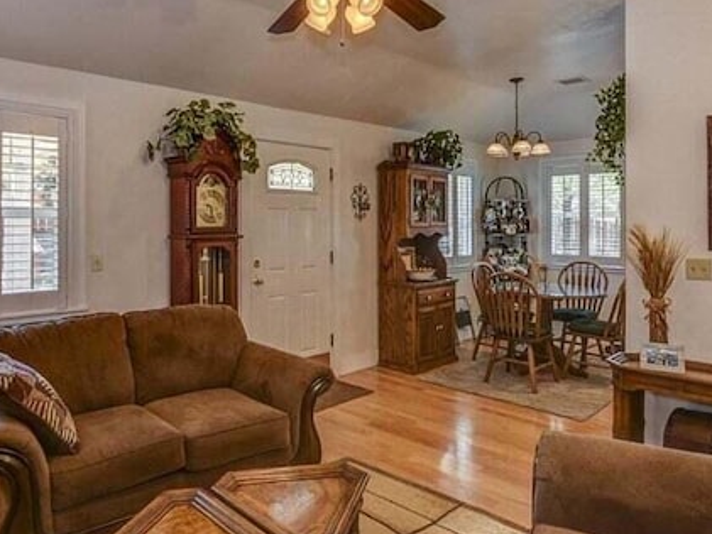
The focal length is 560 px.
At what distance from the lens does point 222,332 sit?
348 centimetres

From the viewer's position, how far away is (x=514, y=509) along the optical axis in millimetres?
3085

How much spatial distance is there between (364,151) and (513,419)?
279 cm

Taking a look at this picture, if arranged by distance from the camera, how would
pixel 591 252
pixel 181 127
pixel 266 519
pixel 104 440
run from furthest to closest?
pixel 591 252 → pixel 181 127 → pixel 104 440 → pixel 266 519

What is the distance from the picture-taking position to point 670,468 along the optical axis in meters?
1.97

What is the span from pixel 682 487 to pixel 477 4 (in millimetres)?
2843

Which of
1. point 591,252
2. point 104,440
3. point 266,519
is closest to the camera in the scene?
point 266,519

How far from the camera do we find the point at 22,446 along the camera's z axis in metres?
2.11

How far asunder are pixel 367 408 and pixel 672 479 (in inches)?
110

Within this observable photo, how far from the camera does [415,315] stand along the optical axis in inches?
222

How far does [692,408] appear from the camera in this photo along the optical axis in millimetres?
3310

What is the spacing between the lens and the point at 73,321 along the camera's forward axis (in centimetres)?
297

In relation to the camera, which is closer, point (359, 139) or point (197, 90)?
point (197, 90)

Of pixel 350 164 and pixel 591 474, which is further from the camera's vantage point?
pixel 350 164

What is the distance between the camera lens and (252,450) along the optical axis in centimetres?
289

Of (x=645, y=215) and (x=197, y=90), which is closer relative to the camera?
(x=645, y=215)

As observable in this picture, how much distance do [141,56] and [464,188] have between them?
4.54m

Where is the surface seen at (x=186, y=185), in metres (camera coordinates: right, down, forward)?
(-1.21, -0.59, 3.87)

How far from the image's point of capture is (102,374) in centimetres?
295

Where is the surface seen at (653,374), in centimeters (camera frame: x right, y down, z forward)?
(143, 51, 303)

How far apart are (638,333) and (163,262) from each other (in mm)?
3068

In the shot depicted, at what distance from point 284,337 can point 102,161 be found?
2.23 m

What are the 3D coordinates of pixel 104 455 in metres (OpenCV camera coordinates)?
(-1.09, 0.81, 2.40)
